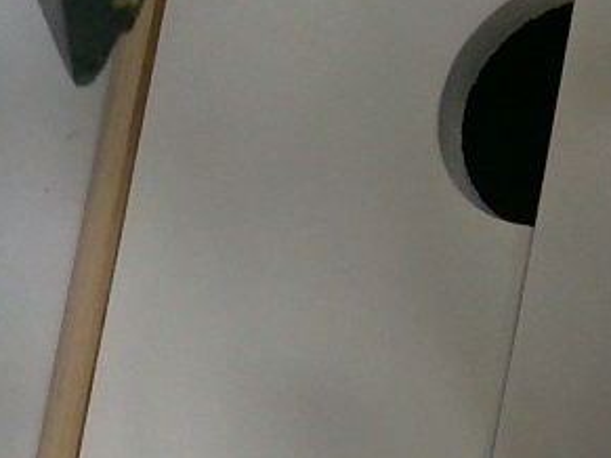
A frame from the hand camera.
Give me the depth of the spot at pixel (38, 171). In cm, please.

20.2

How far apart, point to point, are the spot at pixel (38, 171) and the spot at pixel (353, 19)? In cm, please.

8.7

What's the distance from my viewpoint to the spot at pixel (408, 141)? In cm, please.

15.1

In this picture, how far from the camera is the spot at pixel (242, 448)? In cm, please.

16.0

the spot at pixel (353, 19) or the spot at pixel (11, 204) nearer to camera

spot at pixel (353, 19)

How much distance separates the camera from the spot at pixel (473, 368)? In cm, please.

13.4

